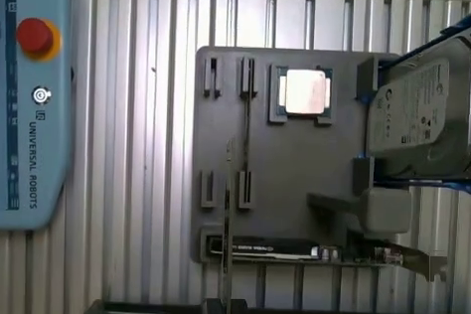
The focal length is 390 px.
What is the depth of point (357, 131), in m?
0.392
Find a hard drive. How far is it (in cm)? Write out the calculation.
Location: (434, 115)
Edge pixels: (434, 43), (435, 179)
Apparent size = √((435 − 434)² + (179 − 43)²) = 136 px
Physical size ≈ 10.1 cm
Depth = focal length × physical size ÷ apparent size = 390 × 10.1 ÷ 136 = 29.0 cm
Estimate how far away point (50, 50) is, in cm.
35.2
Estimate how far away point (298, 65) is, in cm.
38.9
